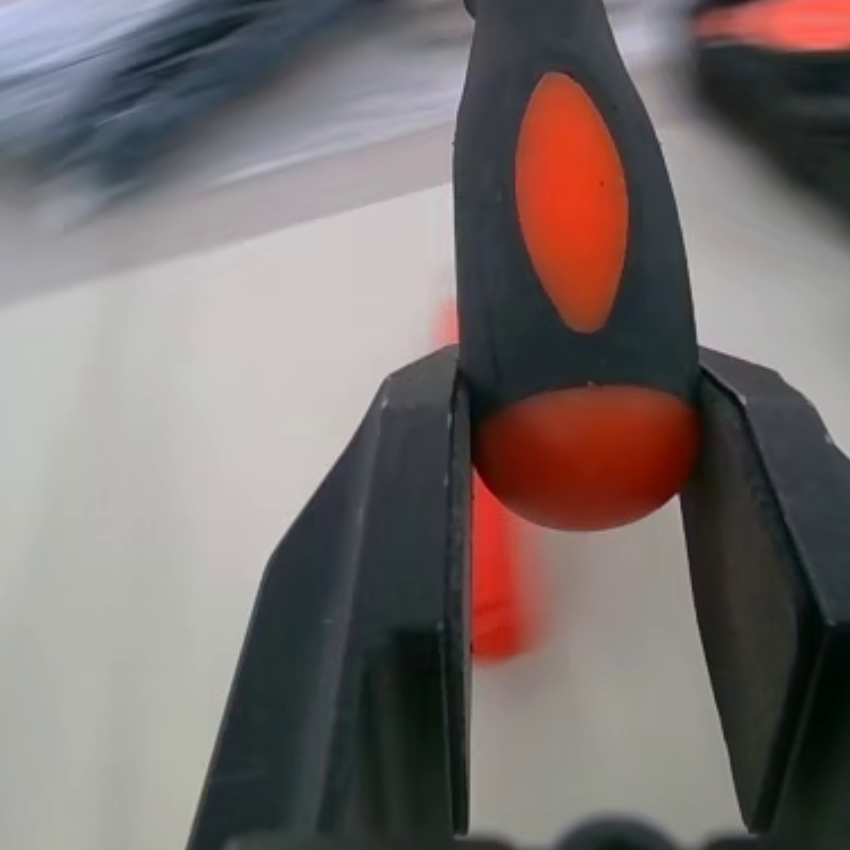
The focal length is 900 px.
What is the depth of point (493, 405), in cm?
8.2
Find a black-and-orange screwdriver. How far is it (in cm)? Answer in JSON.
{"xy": [575, 306], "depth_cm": 8.2}
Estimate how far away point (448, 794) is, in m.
0.06
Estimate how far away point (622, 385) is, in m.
0.08
